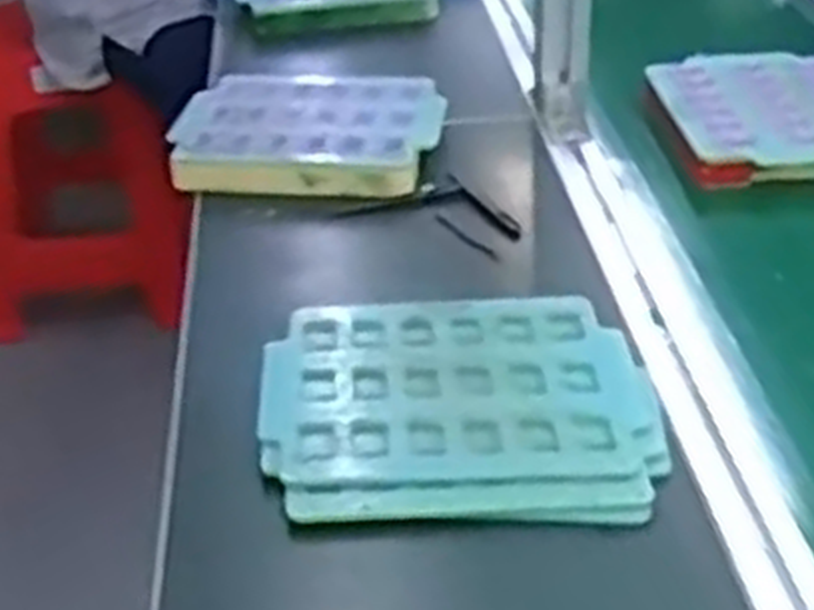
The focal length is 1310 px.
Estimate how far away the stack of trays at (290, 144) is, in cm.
113.6
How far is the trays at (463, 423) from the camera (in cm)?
79.9
